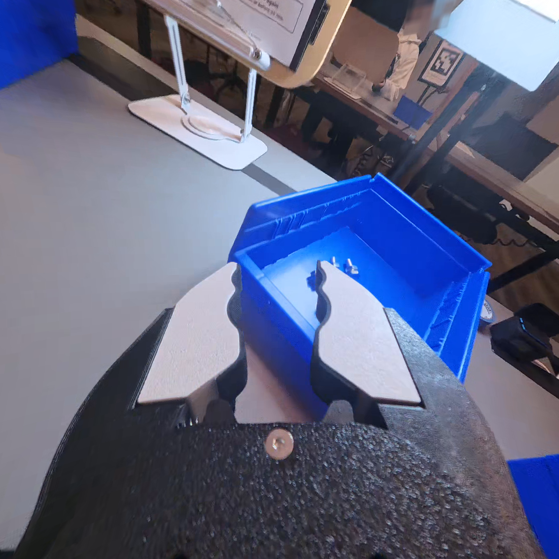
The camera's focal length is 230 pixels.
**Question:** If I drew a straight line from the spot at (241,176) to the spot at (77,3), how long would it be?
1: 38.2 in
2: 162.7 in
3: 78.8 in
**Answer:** 2: 162.7 in

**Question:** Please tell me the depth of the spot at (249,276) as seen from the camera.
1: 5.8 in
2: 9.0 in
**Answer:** 2: 9.0 in

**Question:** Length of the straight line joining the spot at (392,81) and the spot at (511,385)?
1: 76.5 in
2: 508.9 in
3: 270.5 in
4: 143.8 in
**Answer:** 1: 76.5 in

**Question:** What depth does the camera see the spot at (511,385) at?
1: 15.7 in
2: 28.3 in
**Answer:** 1: 15.7 in

